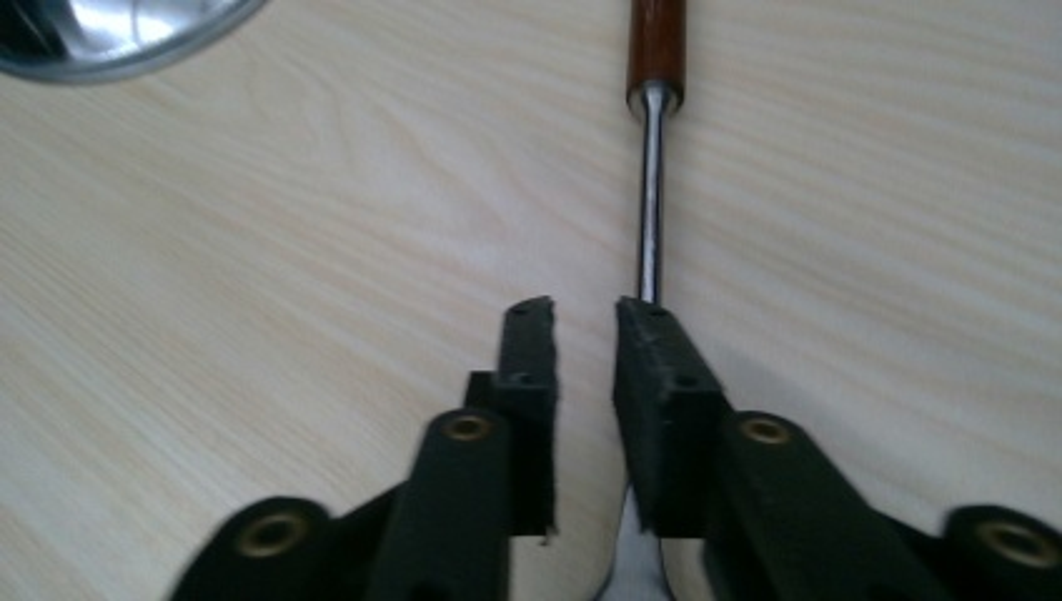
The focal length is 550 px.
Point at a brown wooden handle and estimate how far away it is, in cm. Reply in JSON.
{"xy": [654, 63], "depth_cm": 16.0}
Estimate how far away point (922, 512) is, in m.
0.12
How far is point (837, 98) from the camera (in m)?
0.17
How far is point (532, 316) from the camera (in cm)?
9.6
